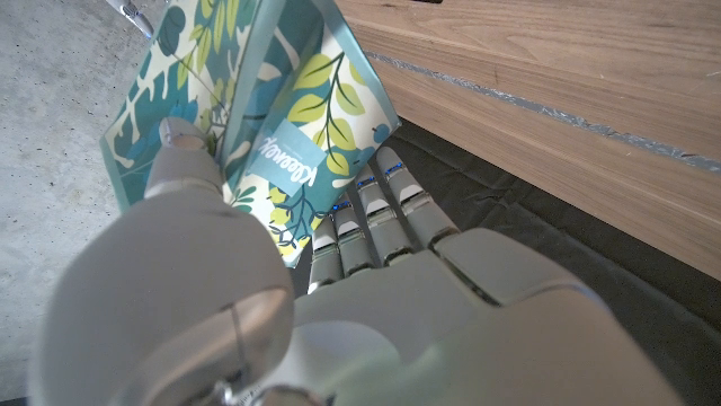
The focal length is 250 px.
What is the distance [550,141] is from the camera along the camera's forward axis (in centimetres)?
36.7

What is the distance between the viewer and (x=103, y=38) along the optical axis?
0.63 m

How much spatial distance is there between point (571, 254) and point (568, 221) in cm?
5.8

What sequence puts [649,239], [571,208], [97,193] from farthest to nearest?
[97,193] > [571,208] > [649,239]

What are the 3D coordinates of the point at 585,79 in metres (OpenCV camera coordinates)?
(0.224, -0.116, 0.246)

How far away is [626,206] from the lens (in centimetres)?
37.3

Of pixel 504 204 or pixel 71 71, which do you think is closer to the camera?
pixel 504 204

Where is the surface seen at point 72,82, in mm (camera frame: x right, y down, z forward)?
(-705, -289, 632)

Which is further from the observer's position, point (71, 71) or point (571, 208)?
point (71, 71)

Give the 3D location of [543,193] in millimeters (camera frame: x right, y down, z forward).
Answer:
(392, -30, 524)

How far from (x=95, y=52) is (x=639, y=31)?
0.99 m

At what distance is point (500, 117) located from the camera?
0.40m

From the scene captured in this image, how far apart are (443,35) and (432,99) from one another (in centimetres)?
19.2

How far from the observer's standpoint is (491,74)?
331mm

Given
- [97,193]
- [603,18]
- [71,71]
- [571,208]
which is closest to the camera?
[603,18]

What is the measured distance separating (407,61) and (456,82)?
4.05 inches

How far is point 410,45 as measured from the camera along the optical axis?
0.41m

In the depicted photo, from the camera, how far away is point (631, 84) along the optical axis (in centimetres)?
21.9

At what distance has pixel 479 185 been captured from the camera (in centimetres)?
59.6

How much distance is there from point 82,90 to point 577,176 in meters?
1.10

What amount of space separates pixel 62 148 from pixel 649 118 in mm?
1149

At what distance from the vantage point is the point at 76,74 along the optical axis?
2.062ft
